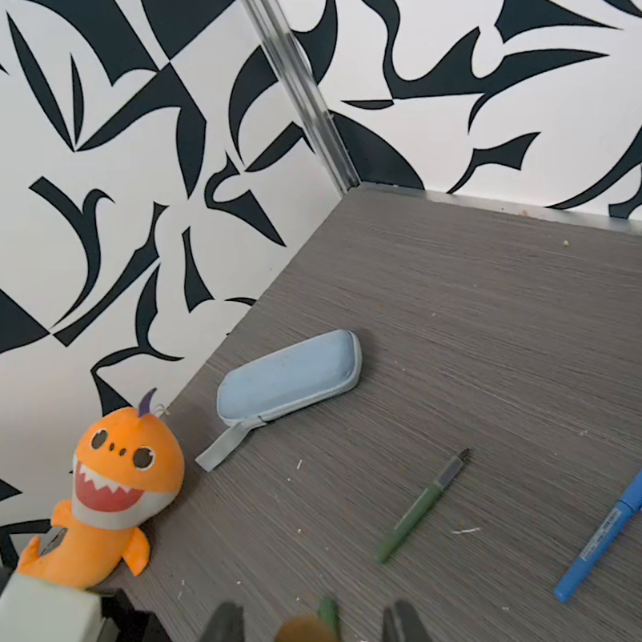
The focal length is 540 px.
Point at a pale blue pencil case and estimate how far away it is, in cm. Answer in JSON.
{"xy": [290, 379], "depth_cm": 59.9}
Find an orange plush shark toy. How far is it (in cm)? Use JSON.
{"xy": [119, 489], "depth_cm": 56.2}
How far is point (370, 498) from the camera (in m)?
0.509
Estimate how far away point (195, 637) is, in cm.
50.7
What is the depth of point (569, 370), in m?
0.493
